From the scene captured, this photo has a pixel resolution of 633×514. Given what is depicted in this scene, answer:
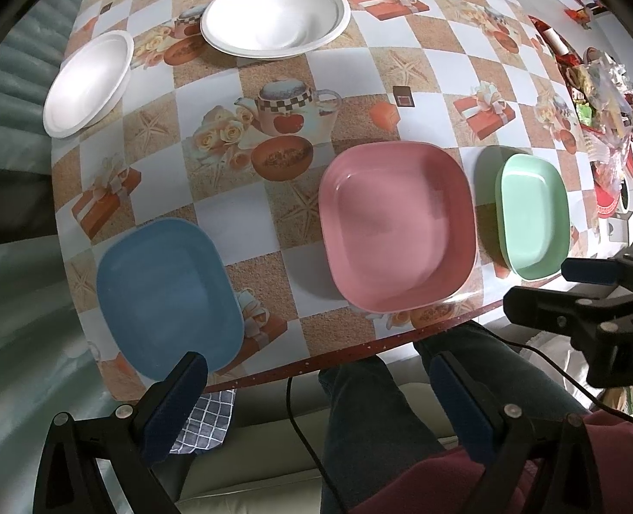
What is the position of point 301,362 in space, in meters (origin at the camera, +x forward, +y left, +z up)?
(0.262, 0.016, -0.111)

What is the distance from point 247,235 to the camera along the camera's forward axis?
249mm

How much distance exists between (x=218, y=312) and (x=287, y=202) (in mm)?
124

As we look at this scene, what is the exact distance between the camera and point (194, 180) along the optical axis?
238mm

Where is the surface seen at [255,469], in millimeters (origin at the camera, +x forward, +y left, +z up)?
(505, 160, -540)

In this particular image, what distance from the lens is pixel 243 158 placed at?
23.8 centimetres

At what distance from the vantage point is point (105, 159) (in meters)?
0.223

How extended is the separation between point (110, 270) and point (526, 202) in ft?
1.616

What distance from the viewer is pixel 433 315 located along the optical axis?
265mm

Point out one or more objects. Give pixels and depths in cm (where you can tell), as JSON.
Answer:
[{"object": "blue plate", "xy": [165, 295], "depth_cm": 23.7}, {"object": "checked cloth", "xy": [206, 420]}, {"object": "large white bowl", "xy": [277, 19]}, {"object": "small white bowl", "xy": [87, 85]}]

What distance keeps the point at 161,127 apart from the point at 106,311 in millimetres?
208

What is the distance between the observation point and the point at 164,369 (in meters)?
0.236

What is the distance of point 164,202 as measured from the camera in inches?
9.40

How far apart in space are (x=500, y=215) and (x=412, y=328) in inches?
6.28

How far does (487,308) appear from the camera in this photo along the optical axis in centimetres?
27.0
